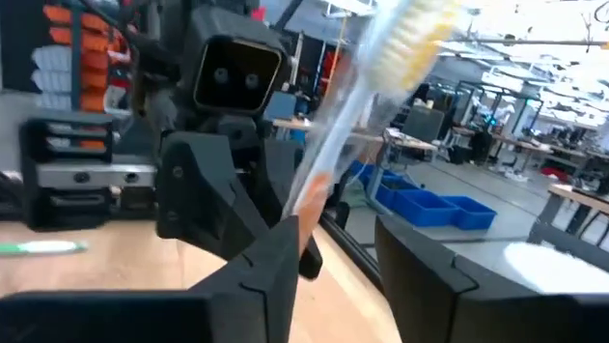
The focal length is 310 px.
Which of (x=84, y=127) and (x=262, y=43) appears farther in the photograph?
(x=262, y=43)

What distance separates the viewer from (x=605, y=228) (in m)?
2.299

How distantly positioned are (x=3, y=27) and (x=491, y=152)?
6757mm

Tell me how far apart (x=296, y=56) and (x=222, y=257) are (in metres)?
4.924

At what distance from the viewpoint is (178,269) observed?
45.5 centimetres

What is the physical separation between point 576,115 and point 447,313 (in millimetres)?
6150

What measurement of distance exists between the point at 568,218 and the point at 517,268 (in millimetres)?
2760

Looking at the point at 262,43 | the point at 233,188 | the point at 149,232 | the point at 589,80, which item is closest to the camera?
the point at 233,188

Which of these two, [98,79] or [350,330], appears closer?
[350,330]

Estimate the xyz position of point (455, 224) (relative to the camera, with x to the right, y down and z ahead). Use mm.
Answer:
(1564, 552, 3205)

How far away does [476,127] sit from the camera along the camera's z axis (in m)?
5.362

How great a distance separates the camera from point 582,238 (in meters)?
2.256

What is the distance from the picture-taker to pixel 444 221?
3.125 m

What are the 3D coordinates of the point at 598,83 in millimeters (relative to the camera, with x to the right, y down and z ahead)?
(4188, -1249, 4367)

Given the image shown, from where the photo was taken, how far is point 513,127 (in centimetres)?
514.0

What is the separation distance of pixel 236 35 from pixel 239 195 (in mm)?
83

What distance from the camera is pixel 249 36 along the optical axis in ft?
0.544

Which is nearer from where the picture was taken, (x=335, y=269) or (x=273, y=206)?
(x=273, y=206)

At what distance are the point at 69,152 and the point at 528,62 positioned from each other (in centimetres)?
620.2

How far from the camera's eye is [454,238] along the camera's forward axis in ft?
9.527

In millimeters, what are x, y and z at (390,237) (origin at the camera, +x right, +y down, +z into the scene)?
(25, 19, 89)

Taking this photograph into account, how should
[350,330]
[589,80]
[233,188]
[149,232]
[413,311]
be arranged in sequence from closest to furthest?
[413,311], [233,188], [350,330], [149,232], [589,80]

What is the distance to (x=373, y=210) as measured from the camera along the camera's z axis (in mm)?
3151
